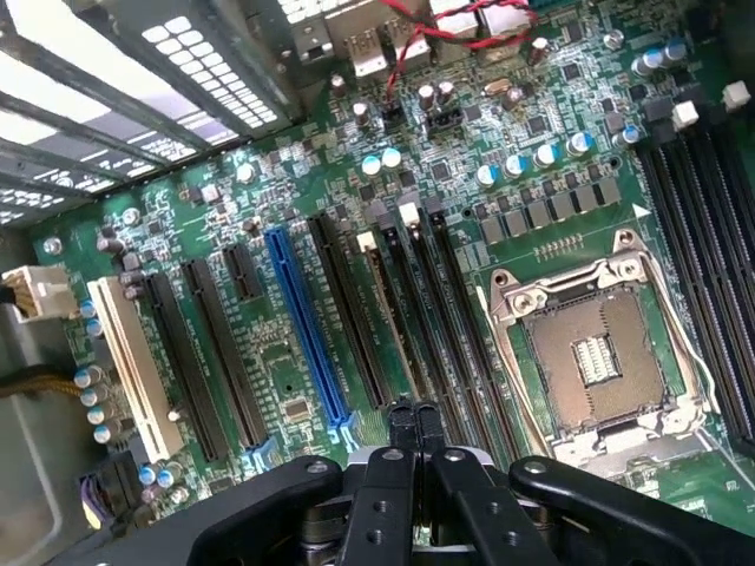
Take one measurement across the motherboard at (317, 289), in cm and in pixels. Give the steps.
Actual size ≈ 26.9 cm
Edge pixels: (78, 305), (678, 267)
Size in pixels = √((678 − 78)² + (305 − 267)²) = 601 px
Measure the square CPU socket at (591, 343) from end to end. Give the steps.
Actual size ≈ 5.7 cm
Edge pixels: (577, 301), (617, 422)
Size in pixels = √((617 − 577)² + (422 − 301)²) = 127 px
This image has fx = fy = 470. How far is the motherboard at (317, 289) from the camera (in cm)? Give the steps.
Depth = focal length × actual size ÷ size in pixels = 470 × 26.9 ÷ 601 = 21.0 cm
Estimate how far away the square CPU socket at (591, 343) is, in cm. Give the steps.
Depth = focal length × actual size ÷ size in pixels = 470 × 5.7 ÷ 127 = 21.1 cm
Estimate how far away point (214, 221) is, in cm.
21.4
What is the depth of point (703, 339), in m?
0.196
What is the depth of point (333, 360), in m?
0.213
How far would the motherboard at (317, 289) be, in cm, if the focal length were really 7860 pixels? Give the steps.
Depth = focal length × actual size ÷ size in pixels = 7860 × 26.9 ÷ 601 = 351.8 cm
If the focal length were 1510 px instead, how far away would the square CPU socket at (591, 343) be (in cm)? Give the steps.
Depth = focal length × actual size ÷ size in pixels = 1510 × 5.7 ÷ 127 = 67.8 cm
